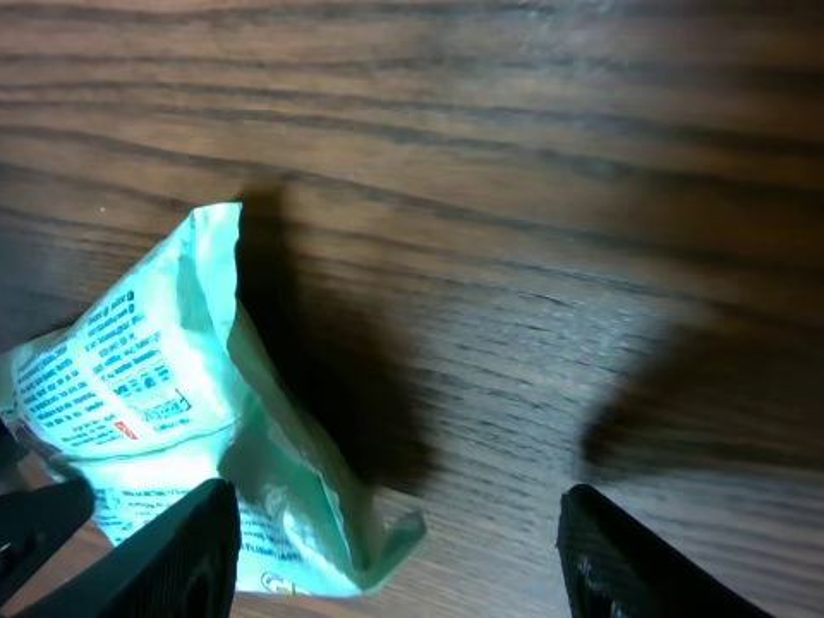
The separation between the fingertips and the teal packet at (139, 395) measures 5 centimetres.
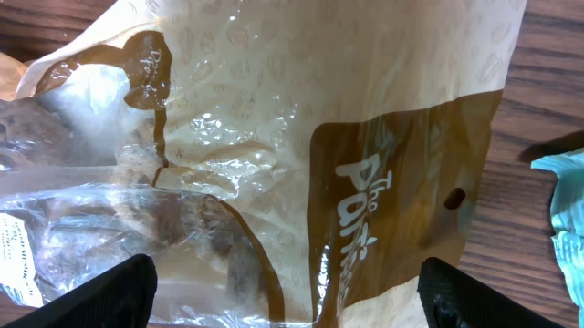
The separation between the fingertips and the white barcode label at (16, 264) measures 10 centimetres.
